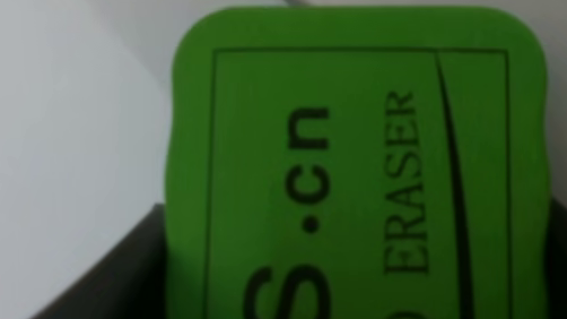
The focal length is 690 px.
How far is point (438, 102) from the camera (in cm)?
9.7
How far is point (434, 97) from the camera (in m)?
0.10
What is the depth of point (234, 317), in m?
0.10
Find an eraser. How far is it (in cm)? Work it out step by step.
Pixel: (358, 179)
Opposite edges: (166, 171), (548, 171)
Size in the image = 548 − 166 = 382 px
Actual size ≈ 5.3 cm
Distance = focal length × actual size / size in the image = 690 × 5.3 / 382 = 9.6 cm
